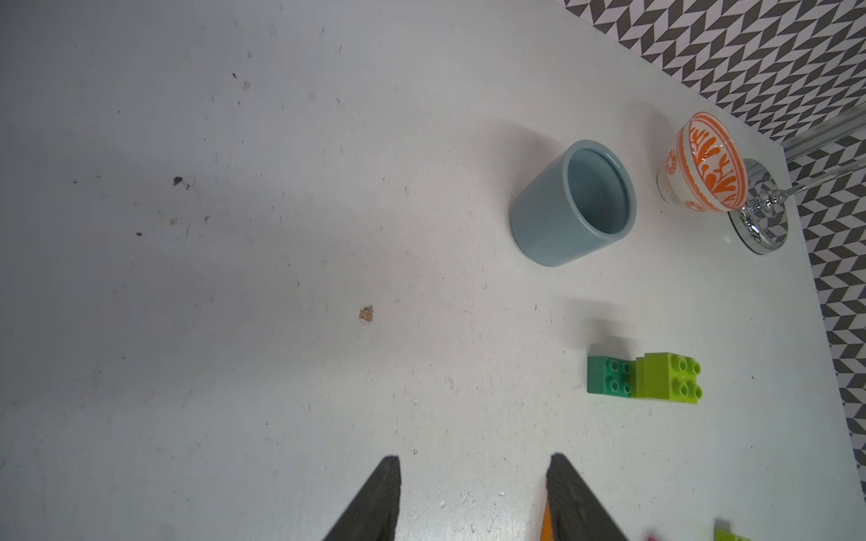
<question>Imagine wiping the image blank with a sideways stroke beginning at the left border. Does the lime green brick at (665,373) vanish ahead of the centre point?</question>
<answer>no</answer>
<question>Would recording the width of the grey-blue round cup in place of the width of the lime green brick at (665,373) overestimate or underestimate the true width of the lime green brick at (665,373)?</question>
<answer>overestimate</answer>
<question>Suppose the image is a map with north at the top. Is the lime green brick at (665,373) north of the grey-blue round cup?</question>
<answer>no</answer>
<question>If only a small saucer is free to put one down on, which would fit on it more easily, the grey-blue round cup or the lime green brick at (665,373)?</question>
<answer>the lime green brick</answer>
